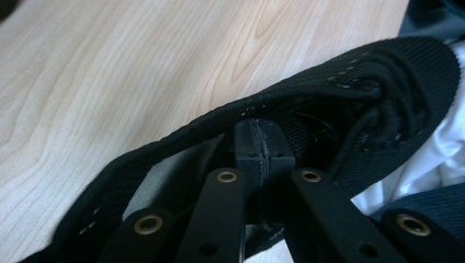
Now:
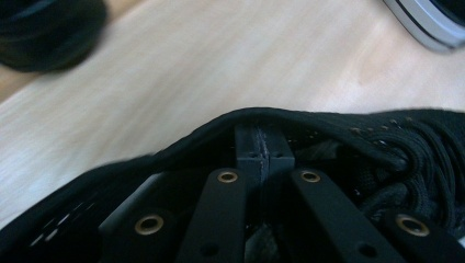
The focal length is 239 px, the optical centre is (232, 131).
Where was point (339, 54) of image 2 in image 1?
out of view
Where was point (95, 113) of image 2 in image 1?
[36, 58]
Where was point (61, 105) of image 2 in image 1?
out of view
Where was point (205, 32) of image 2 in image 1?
out of view
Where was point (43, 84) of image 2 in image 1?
out of view
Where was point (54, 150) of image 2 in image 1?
[3, 97]
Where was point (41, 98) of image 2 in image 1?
out of view
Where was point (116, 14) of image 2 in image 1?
out of view
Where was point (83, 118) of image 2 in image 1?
[25, 65]
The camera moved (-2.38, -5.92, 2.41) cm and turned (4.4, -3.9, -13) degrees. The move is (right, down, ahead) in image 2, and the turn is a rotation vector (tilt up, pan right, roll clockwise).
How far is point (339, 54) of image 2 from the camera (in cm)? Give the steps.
Match in image 1: out of view, so can't triangulate
Depth ≈ 21.8 cm
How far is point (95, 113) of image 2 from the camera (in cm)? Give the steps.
Match in image 1: (36, 58)
Lens distortion: small
Without the rotation = (36, 58) rotated by (-4.4, 3.9, 13) degrees = (84, 43)
Shift in y = 43 - 113 = -70 px
Pixels from centre = 43 - 131 = -88 px
Depth = (focal length · move down - pixels from centre · move ahead) / shift = (239 · (-5.92) - (-88) · 2.41) / (-70) = (-1414.88 - (-212.08)) / (-70) = -1202.8 / (-70) = 17.2 cm
